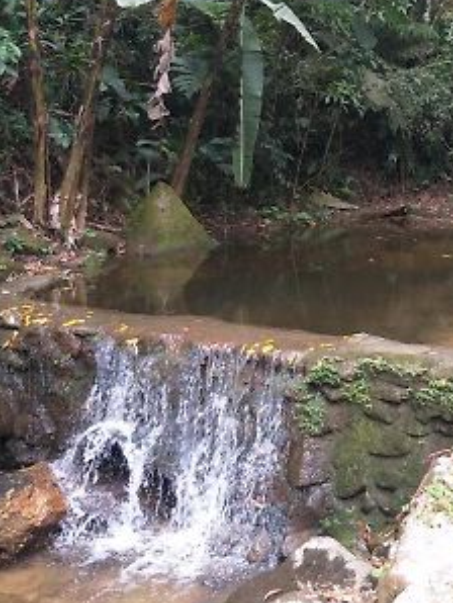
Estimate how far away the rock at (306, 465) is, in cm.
562.1
